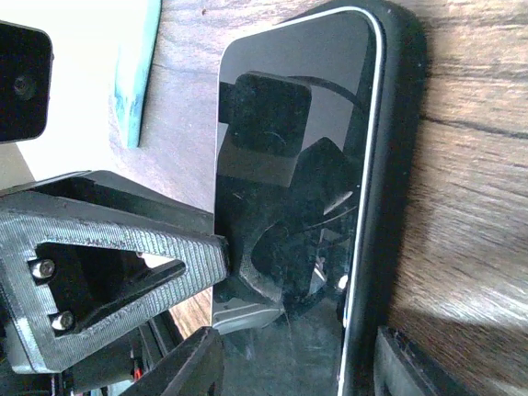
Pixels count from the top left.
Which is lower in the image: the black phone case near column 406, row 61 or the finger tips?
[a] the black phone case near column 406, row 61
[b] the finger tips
b
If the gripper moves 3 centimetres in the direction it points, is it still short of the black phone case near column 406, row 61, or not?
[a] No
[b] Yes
a
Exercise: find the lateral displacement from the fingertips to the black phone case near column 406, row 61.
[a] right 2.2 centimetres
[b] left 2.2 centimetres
a
